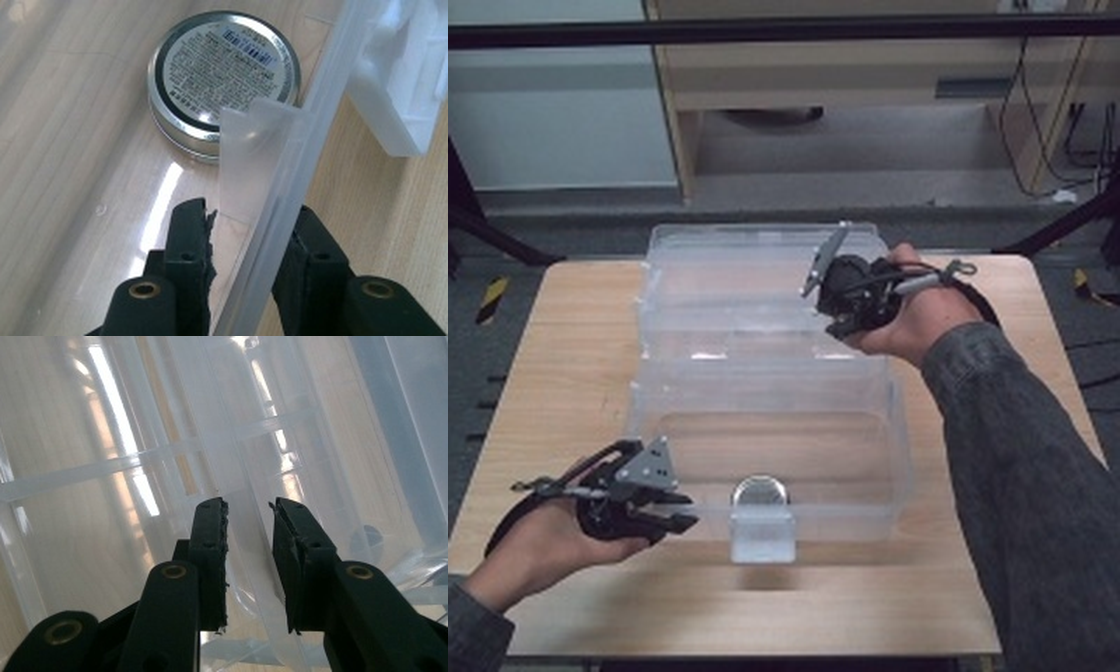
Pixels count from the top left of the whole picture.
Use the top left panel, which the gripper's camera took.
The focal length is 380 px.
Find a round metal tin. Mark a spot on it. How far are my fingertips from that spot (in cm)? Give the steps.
Where the fingertips would meet: at (233, 234), depth ≈ 11.4 cm
Round metal tin: at (224, 70), depth ≈ 16.6 cm
Forward = object depth − fingertip depth = 16.6 − 11.4 = 5.2 cm
Right of the fingertips ≈ 0.1 cm
Down from the fingertips ≈ -6.8 cm
Straight-line distance = √(forward² + right² + down²) = √(5.2² + 0.1² + (-6.8)²) = 8.6 cm
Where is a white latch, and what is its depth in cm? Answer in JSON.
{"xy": [410, 79], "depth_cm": 12.6}
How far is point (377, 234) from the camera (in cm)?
17.1
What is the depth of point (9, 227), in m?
0.178
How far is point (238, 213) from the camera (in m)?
0.171
